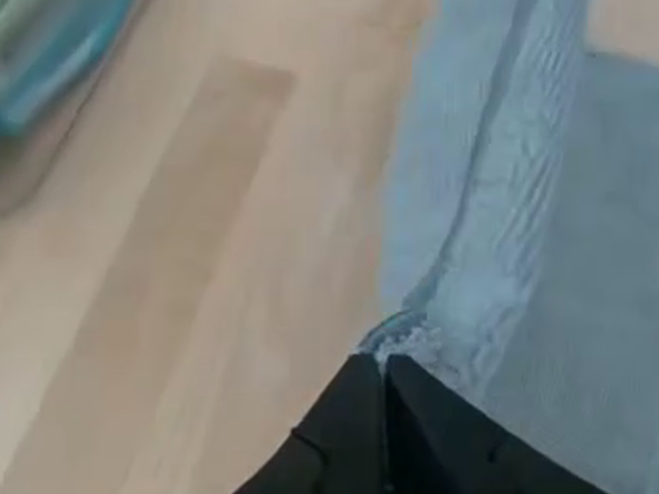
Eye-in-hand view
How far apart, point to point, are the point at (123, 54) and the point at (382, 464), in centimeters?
~32.1 centimeters
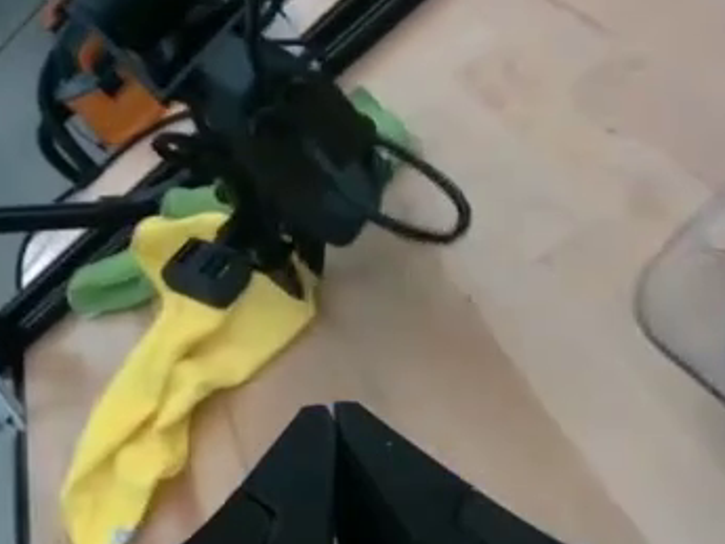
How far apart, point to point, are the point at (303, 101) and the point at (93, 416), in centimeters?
~35.7 centimeters
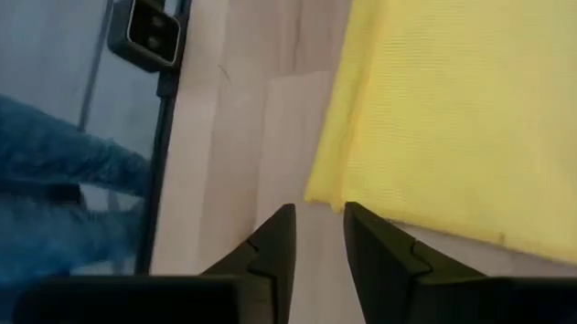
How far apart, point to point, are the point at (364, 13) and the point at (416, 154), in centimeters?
~10.2 centimeters
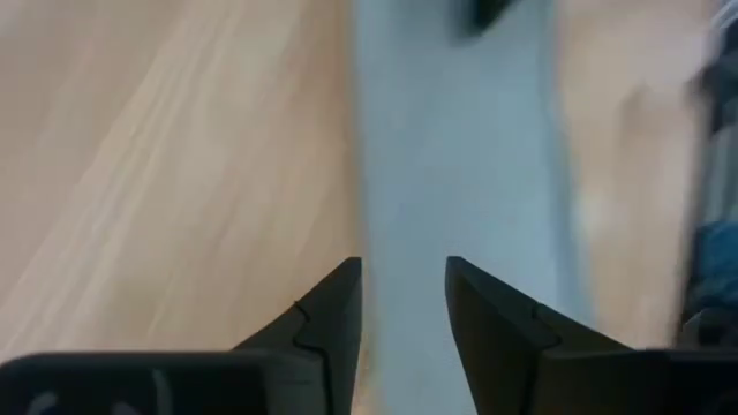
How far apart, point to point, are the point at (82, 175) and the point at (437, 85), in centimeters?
~17.5 centimeters
